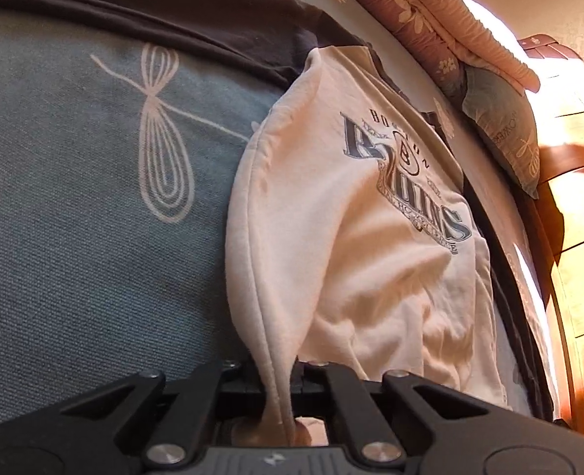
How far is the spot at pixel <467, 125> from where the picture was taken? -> Roughly 92.6 centimetres
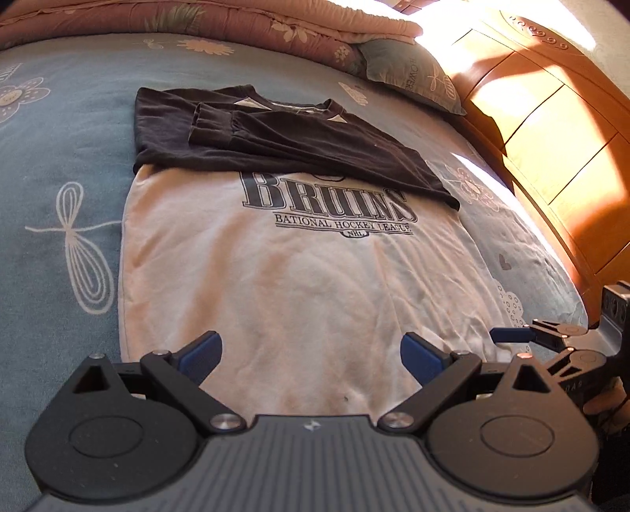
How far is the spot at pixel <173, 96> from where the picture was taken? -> Roughly 32.5 centimetres
